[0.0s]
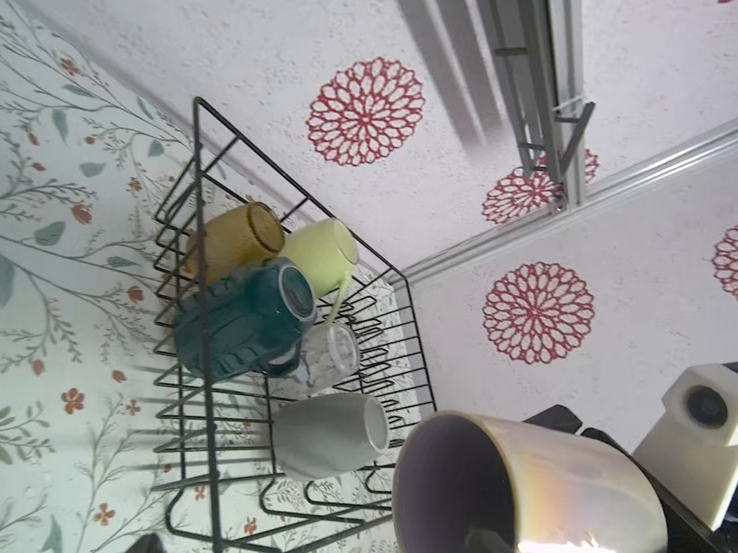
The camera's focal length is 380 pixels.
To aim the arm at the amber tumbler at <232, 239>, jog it 0.085m to the left and 0.004m up.
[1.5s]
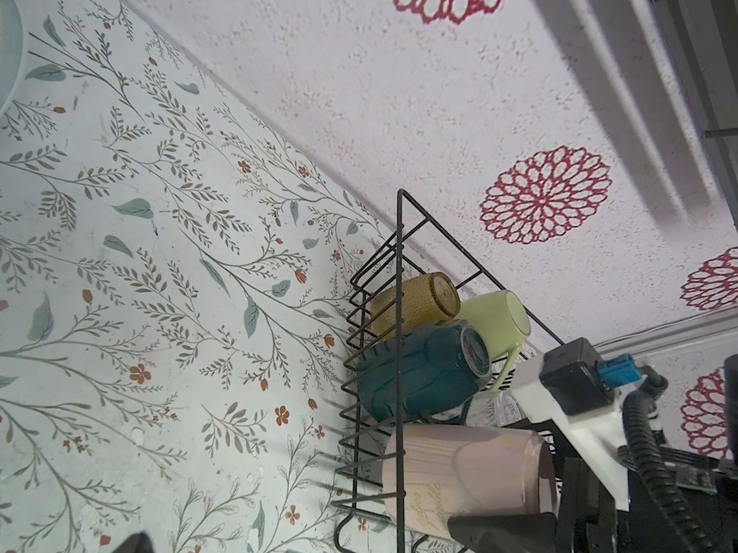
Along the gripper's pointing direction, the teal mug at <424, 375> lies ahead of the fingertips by 0.222m.
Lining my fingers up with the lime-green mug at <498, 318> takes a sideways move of 0.195m to the right.
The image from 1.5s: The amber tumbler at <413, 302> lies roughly 0.329m from the fingertips.
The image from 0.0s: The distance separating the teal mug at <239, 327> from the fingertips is 0.216m.
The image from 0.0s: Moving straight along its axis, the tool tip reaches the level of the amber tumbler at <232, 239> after 0.281m.
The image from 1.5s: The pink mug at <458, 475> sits 0.200m from the gripper's fingertips.
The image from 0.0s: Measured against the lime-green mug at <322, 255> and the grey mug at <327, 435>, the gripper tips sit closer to the grey mug.
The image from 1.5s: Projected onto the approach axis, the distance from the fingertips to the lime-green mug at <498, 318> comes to 0.338m.
